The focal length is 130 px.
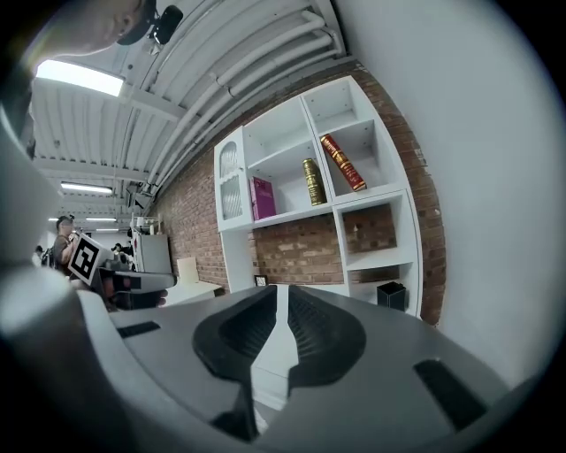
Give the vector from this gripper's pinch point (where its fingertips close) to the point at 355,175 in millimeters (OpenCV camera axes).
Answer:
(274, -225, 333)

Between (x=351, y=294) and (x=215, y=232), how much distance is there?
1338 millimetres

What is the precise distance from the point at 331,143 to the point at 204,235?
1549 mm

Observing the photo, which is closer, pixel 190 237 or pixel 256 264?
pixel 256 264

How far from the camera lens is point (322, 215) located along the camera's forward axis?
82.2 cm

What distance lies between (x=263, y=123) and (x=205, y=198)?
1114 mm

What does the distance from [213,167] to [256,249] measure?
1.088m

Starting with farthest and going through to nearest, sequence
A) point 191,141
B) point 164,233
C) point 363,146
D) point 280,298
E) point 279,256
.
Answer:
point 164,233 → point 191,141 → point 279,256 → point 280,298 → point 363,146

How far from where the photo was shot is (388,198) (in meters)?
0.431

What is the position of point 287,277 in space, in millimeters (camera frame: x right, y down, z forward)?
(41, 402, 934)

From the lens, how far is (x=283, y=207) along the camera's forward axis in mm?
879

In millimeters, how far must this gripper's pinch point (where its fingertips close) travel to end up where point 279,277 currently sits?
933

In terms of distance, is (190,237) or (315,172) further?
(190,237)

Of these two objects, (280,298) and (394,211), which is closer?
(394,211)

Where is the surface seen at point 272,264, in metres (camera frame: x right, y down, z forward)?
(-0.072, 0.327, 0.996)

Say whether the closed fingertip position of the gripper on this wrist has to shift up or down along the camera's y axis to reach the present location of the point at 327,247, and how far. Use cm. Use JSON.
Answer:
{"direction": "down", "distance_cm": 10.2}

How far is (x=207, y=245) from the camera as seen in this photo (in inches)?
55.87

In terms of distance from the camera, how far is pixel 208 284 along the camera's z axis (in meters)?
1.352

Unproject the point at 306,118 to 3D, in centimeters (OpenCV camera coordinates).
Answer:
(12.0, -51.9, 55.9)

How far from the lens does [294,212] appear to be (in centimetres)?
59.6

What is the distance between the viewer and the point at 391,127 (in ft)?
1.966

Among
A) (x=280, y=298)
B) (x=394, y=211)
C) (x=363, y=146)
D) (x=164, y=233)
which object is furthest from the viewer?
(x=164, y=233)

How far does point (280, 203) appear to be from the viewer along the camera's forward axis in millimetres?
889

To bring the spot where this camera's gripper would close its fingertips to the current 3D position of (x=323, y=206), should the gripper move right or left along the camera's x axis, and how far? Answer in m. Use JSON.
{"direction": "right", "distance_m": 0.174}

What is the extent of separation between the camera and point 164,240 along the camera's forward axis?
6.466 ft

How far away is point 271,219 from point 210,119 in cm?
153.3

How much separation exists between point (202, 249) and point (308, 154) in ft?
5.108
